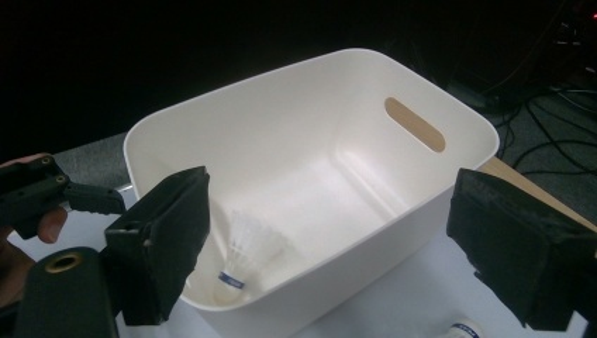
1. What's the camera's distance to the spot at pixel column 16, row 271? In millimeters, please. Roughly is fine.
221
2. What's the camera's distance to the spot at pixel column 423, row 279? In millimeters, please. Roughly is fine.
307
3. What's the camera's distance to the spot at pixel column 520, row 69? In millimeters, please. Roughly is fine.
1200
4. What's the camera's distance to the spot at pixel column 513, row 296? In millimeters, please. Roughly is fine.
72
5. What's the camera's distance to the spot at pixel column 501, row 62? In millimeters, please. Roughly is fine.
1229
